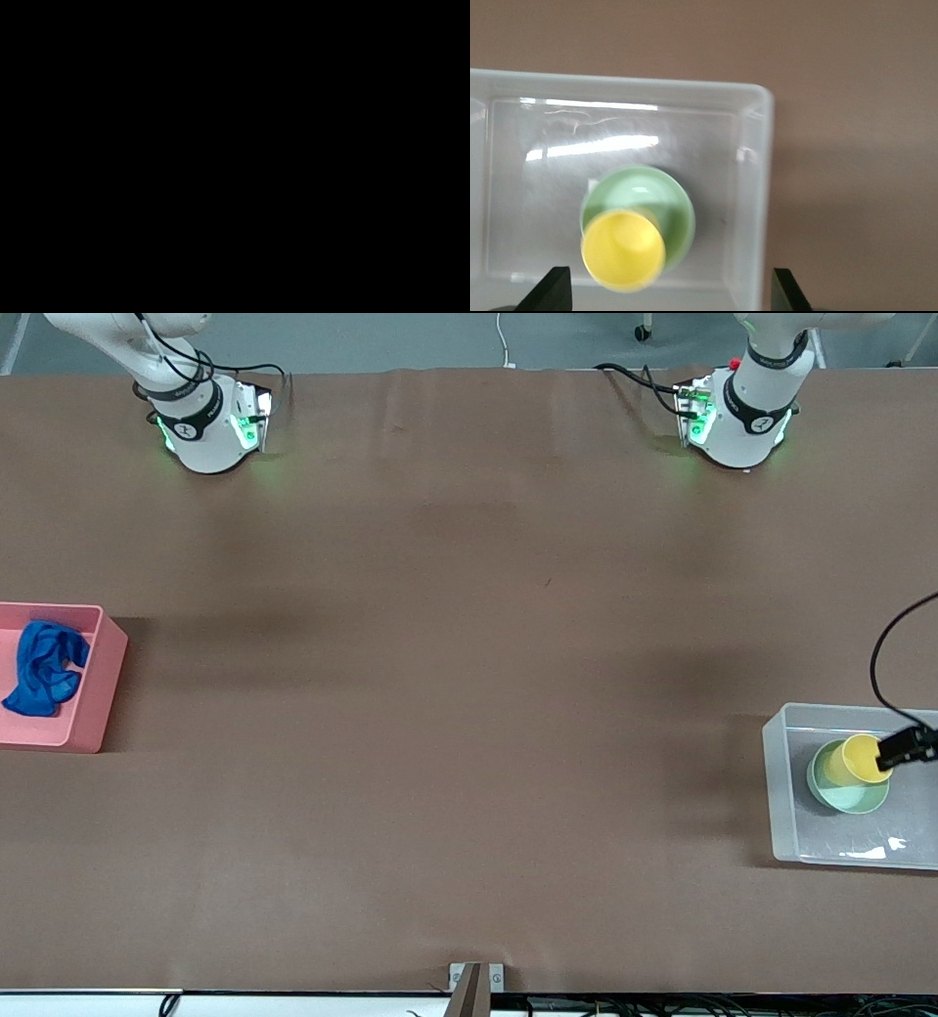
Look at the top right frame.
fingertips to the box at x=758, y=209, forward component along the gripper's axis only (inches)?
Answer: 6.2 inches
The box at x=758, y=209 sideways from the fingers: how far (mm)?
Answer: right 71 millimeters
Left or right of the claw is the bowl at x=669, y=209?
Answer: left
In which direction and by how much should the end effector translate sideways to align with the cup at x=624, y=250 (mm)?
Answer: left 55 millimeters
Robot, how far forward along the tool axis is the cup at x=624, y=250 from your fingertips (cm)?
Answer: 15.7 centimeters
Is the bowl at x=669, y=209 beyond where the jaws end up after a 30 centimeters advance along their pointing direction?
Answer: no
